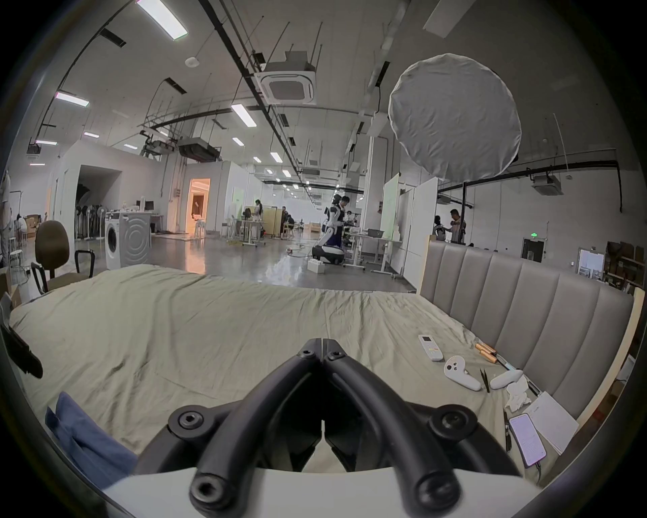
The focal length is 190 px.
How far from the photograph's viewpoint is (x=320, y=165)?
7.38m

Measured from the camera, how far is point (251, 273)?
2.94 metres

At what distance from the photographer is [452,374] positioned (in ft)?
1.25

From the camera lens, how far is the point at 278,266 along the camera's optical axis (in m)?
3.55

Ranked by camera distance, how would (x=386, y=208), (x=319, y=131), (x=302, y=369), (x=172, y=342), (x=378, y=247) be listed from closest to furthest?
(x=302, y=369)
(x=172, y=342)
(x=386, y=208)
(x=378, y=247)
(x=319, y=131)

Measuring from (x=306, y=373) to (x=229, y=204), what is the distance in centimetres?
750.3

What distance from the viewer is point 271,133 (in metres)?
5.94

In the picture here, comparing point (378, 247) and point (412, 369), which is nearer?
point (412, 369)

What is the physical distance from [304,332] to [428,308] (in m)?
0.66

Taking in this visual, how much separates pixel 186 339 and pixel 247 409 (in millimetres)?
546

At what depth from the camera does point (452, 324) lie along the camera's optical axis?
674 mm

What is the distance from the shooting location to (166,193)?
17.452 feet

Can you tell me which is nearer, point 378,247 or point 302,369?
point 302,369

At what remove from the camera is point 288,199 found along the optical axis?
711.2 cm

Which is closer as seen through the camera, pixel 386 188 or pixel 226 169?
pixel 386 188

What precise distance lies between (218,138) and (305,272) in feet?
21.69

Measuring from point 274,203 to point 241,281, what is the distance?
6.71 meters

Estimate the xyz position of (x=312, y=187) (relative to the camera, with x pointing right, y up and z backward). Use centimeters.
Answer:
(-42.3, 278.8, -707.3)

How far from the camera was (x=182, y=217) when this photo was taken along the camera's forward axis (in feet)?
19.73

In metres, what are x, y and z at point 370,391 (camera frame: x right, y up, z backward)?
(0.018, -0.052, -0.062)

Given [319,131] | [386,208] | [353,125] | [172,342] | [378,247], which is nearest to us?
[172,342]

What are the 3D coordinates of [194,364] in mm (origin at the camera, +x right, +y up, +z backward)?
(-309, -251, -345)

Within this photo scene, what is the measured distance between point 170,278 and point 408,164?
7563 millimetres
